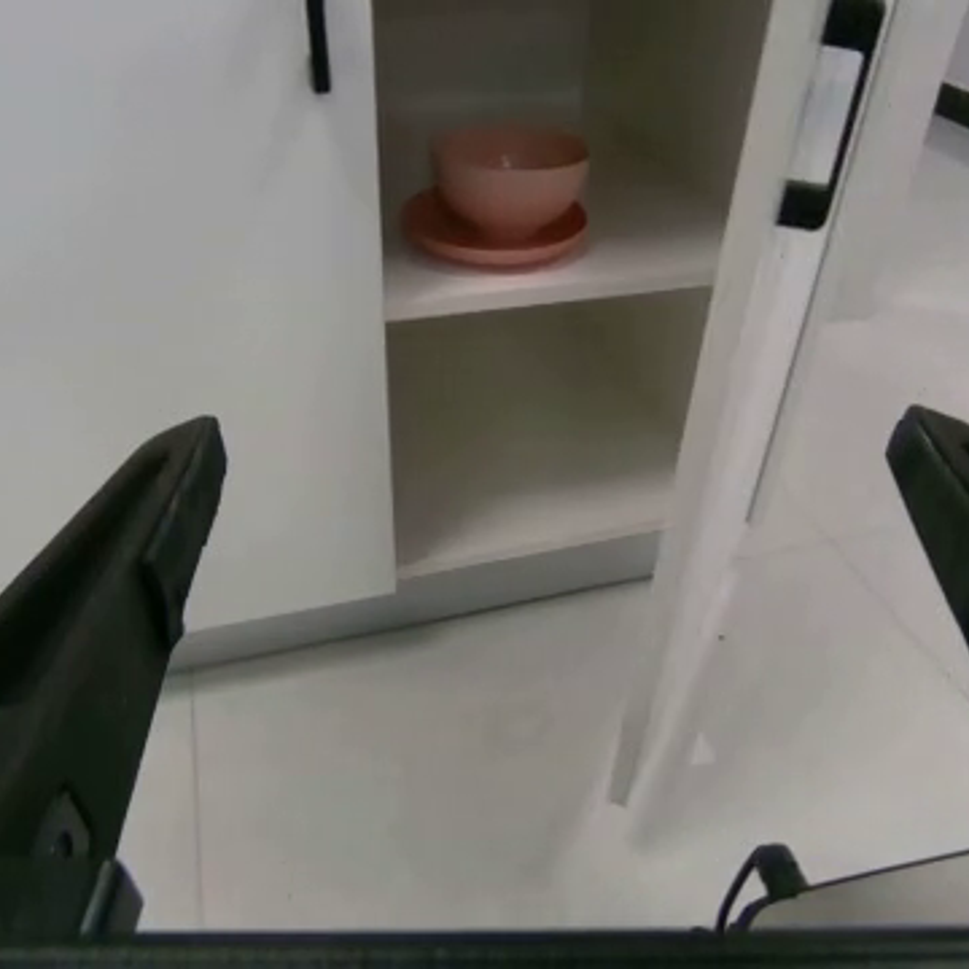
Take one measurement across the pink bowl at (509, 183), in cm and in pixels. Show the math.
Actual span ≈ 11.9 cm
Opposite edges: (437, 183), (582, 183)
Apparent span = 582 - 437 = 145 px
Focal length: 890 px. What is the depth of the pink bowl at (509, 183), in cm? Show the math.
Depth = focal length × actual span / apparent span = 890 × 11.9 / 145 = 73.0 cm
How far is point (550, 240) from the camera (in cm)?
73.7
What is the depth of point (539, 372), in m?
1.06
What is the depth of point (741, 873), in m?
0.72
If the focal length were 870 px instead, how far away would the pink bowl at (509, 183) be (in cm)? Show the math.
Depth = focal length × actual span / apparent span = 870 × 11.9 / 145 = 71.4 cm
